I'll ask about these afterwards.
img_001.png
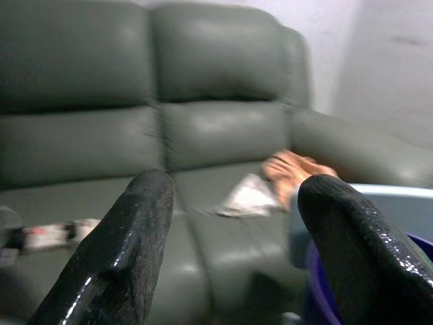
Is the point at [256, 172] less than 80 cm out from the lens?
No
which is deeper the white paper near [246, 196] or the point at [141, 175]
The white paper near [246, 196]
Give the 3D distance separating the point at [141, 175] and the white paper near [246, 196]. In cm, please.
Approx. 77.4 cm
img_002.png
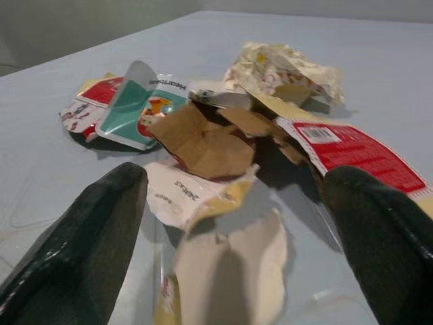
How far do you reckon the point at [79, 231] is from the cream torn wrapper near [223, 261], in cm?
Approx. 11.8 cm
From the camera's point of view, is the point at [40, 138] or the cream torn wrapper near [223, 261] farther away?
The point at [40, 138]
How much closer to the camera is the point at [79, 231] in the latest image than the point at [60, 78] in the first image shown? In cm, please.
79.7 cm
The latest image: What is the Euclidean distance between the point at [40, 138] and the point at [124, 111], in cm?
Approx. 9.7 cm
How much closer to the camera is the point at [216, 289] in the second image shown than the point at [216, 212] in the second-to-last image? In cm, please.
64.5 cm
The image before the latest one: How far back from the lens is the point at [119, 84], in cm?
Approx. 90.3 cm
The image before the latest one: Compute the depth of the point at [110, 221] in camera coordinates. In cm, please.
Approx. 6.7 cm
